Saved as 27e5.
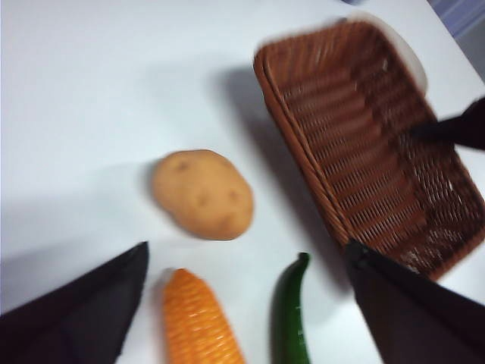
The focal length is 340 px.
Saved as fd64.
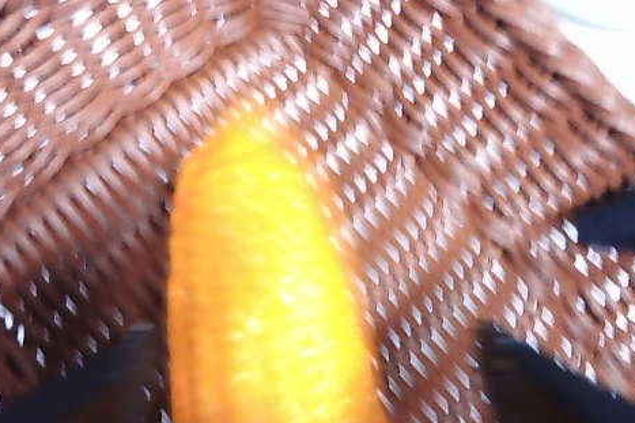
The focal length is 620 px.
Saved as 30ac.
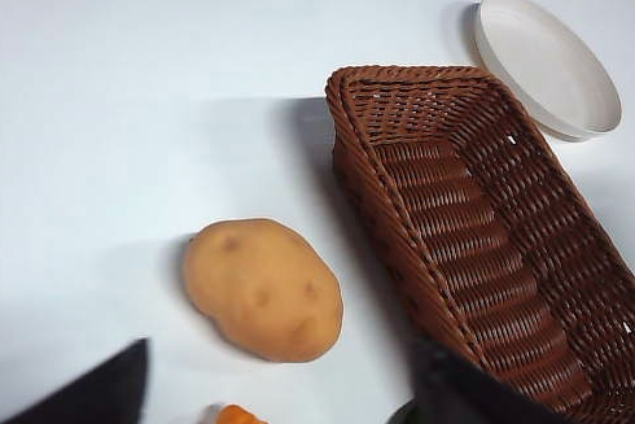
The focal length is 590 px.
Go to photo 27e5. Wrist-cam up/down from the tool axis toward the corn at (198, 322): down
